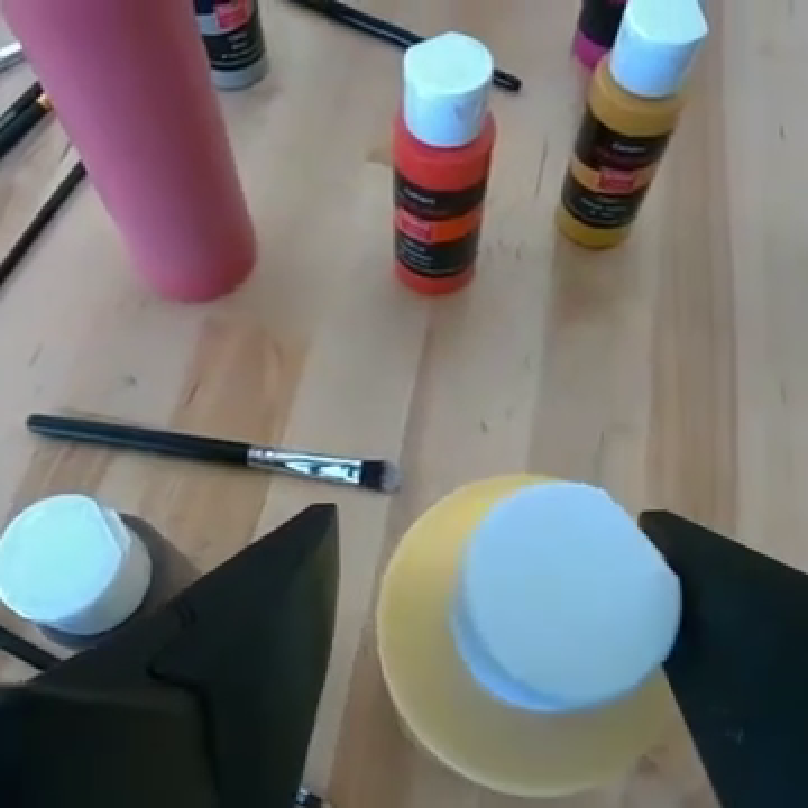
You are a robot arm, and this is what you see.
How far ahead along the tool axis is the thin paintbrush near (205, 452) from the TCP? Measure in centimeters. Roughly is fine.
14
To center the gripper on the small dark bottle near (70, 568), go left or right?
left
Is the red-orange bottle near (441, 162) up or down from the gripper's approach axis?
up
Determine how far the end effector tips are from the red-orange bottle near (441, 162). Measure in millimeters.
155
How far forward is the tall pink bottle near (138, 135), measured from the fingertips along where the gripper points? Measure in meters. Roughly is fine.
0.13
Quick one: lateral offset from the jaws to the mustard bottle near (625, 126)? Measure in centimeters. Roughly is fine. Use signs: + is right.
6
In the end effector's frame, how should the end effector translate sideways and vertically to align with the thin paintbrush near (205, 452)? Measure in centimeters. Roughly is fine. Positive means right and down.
(-9, 5)
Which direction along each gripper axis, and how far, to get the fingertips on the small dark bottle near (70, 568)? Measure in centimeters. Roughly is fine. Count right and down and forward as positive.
(-8, 3, 3)
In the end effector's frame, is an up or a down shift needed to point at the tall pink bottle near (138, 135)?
up
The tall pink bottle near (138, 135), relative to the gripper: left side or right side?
left
